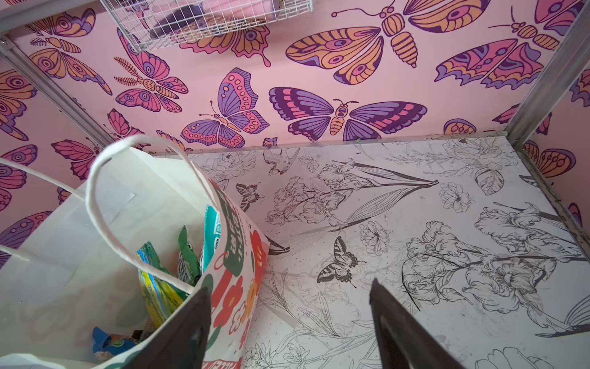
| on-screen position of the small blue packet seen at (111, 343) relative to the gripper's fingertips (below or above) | below |
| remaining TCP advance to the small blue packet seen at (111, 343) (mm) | 67 |
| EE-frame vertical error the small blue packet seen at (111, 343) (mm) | 162 down |
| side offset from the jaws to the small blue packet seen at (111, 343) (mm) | 190 to the left |
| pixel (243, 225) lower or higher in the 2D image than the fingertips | higher |
